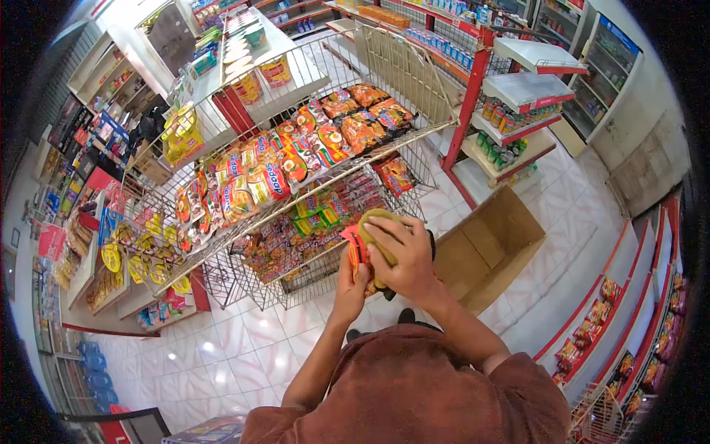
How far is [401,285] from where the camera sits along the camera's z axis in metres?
0.338

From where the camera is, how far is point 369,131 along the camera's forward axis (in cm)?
55.6

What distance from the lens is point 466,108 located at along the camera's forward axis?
1007 millimetres

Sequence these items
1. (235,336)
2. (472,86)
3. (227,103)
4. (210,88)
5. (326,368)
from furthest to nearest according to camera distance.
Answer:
1. (235,336)
2. (472,86)
3. (210,88)
4. (227,103)
5. (326,368)

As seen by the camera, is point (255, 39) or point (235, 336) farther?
point (235, 336)

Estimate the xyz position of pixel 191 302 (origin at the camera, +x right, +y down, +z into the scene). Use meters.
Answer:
(-1.196, 0.571, 1.342)

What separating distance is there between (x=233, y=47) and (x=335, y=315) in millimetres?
1162

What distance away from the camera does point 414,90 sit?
503 mm

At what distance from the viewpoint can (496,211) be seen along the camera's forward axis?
842 millimetres

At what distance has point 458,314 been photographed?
1.088ft

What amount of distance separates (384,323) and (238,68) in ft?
4.683

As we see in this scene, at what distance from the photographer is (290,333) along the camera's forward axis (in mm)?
1379

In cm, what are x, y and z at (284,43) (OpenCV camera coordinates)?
(-31.3, -87.0, 78.4)

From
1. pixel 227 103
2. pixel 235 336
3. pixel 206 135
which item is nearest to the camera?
pixel 227 103

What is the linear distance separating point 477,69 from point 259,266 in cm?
147.4

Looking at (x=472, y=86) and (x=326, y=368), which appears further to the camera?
(x=472, y=86)

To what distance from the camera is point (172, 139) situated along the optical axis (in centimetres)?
56.8

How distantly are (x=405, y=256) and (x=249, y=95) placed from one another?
26.26 inches

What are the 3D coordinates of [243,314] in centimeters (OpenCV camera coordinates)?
(-79.1, 64.8, 146.7)

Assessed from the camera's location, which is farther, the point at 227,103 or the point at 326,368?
the point at 227,103

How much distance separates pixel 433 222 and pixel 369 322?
2.724ft

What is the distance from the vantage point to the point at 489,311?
137.9 cm

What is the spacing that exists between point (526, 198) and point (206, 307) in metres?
2.878
